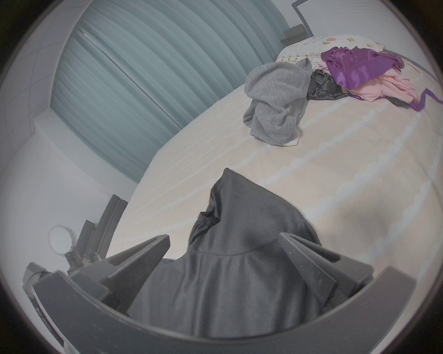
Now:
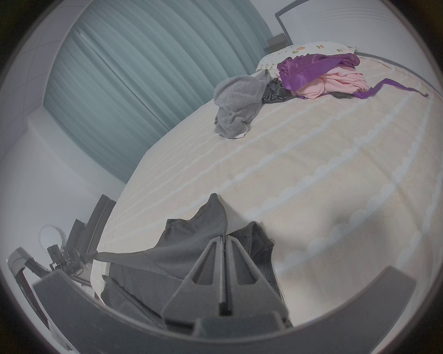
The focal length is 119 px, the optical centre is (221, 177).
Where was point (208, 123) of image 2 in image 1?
[233, 121]
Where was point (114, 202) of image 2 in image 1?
[126, 202]
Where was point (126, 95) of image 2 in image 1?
[135, 92]
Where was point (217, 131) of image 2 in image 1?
[255, 133]
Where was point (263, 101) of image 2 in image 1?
[308, 97]
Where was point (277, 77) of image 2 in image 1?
[323, 68]
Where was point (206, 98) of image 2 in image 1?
[222, 94]
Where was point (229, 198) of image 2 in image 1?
hidden
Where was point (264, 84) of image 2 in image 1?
[308, 76]
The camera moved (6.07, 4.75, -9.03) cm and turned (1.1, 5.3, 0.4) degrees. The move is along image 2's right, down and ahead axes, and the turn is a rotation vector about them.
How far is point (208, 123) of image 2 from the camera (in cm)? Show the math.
Same point in image 1: (233, 121)
Lens distortion: small
Corrected for the turn = (233, 121) rotated by (-1.1, -5.3, -0.4) degrees = (222, 124)
Disparity in x = 222 − 208 = 14 px
Pixels from centre = 222 − 221 = 1 px
Depth = (focal length × move right − pixels from centre × move ahead) ÷ disparity = (119 × 6.07 − 1 × (-9.03)) ÷ 14 = (722.33 − (-9.03)) ÷ 14 = 731.36 ÷ 14 = 52.2 cm
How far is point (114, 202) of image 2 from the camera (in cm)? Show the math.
Same point in image 1: (126, 202)
Lens distortion: too large to triangulate
Depth by eye ≈ 173.0 cm
